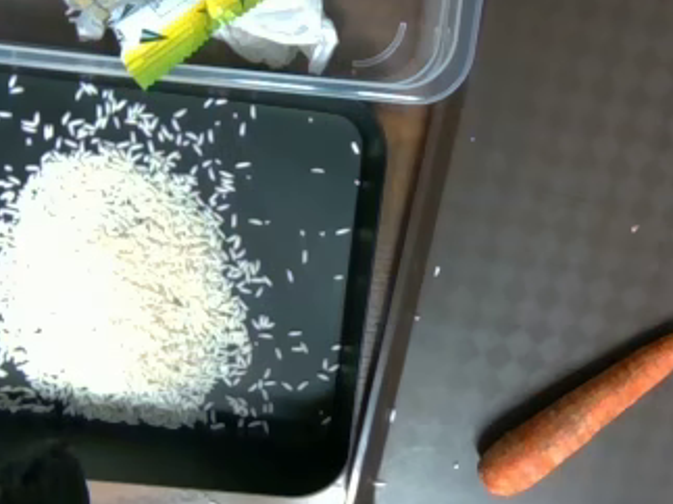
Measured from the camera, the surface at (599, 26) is 31.1 cm away.
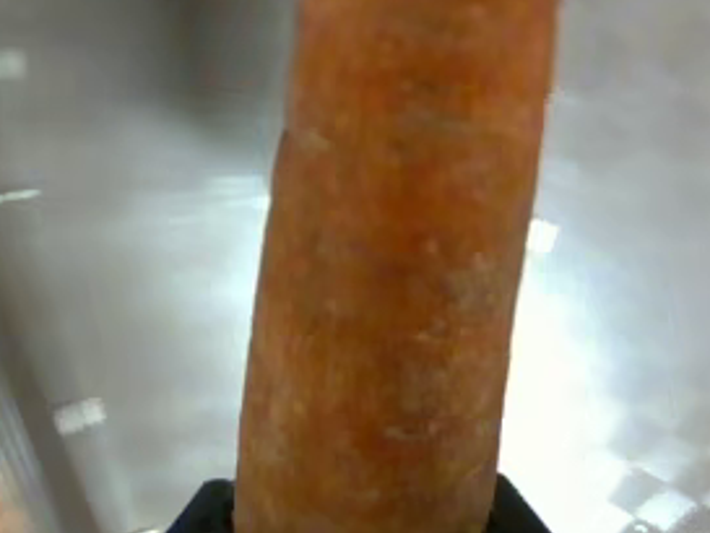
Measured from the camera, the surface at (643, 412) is 20.6 cm away.
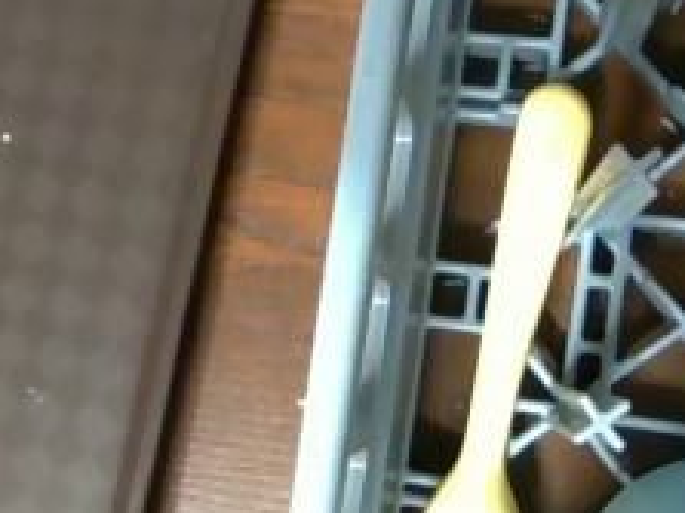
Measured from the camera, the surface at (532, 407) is 28.1 cm away.
